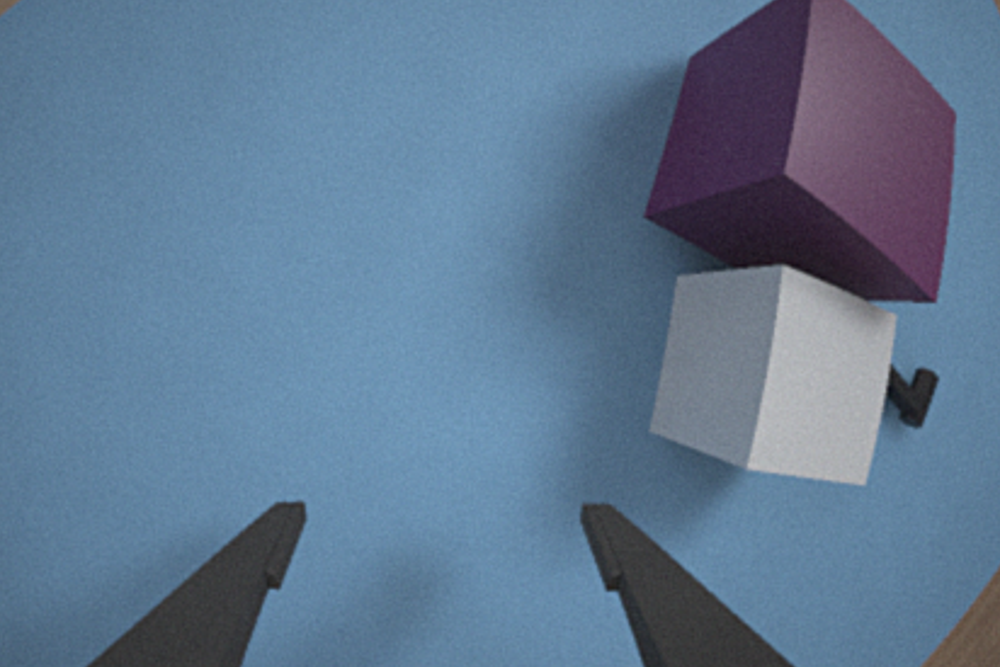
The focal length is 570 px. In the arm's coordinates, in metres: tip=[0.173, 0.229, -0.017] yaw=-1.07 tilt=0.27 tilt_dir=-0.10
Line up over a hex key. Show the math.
Hex key: pixel (916, 398)
Spot straight below the gripper: (425, 473)
Offset right in the image ≈ 0.163 m
Offset up in the image ≈ 0.017 m
Image right, in the arm's axes = (cos(yaw), sin(yaw)) = (cos(-1.07), sin(-1.07)) = (0.480, -0.877)
Image up, in the arm's axes = (-sin(yaw), cos(yaw)) = (0.877, 0.480)
Move = offset right × image right + offset up × image up = 0.163 × (0.480, -0.877) + 0.017 × (0.877, 0.480) = (0.093, -0.135) m
New position = tip + move = (0.173, 0.229) + (0.093, -0.135) = (0.266, 0.094) m
Distance to move = √(0.093² + (-0.135)²) = 0.164 m
Lined up to begin with (within 0.02 m)? 0.164 ≥ 0.02, so no
